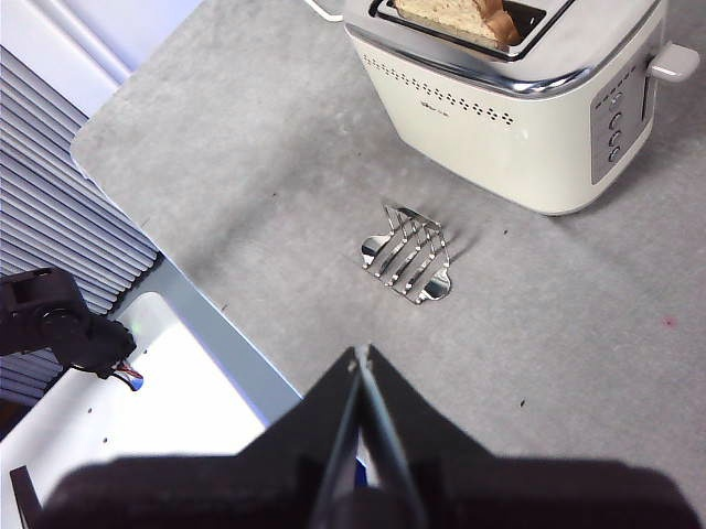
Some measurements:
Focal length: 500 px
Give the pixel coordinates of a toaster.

(519, 122)

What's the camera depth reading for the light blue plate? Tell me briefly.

I can't spot any light blue plate.

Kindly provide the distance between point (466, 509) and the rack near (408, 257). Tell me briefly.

The straight-line distance between point (466, 509) and the rack near (408, 257) is 468 millimeters.

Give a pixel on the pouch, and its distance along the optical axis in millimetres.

No pouch in view, so I can't say.

